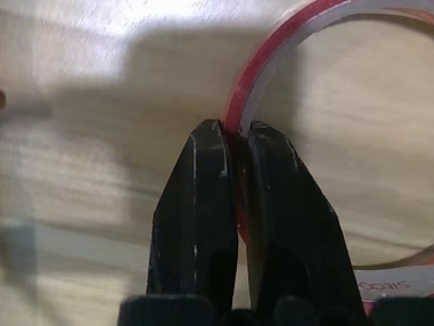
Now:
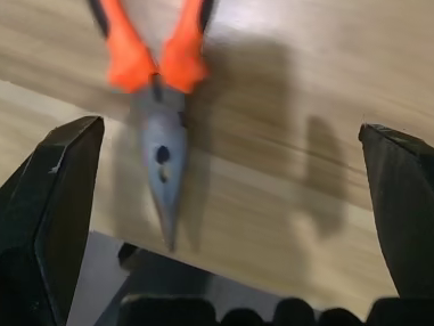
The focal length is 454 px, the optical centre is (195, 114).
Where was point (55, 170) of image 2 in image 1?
on the gripper
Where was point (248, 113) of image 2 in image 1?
[80, 150]
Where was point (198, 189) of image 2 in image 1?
[19, 280]
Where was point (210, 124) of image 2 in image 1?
[21, 176]
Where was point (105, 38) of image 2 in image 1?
out of view
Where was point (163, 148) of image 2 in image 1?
out of view
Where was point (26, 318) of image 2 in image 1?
on the gripper
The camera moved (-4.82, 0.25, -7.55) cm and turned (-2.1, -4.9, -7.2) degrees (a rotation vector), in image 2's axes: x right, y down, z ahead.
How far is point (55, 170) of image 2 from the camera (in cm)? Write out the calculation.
Match in image 1: it moves with the camera, so can't triangulate
Depth by eye ≈ 9.6 cm
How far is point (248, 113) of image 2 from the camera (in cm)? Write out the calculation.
Match in image 1: (80, 150)
Lens distortion: small
Without the rotation = (80, 150) rotated by (2.1, 4.9, 7.2) degrees = (118, 121)
Parallax in x = 118 - 248 = -130 px
Pixels from centre = 118 - 195 = -77 px
Depth = (focal length × move right - pixels from centre × move ahead) / parallax = (454 × (-4.82) - (-77) × (-7.55)) / (-130) = (-2188.28 - 581.35) / (-130) = -2769.63 / (-130) = 21.3 cm
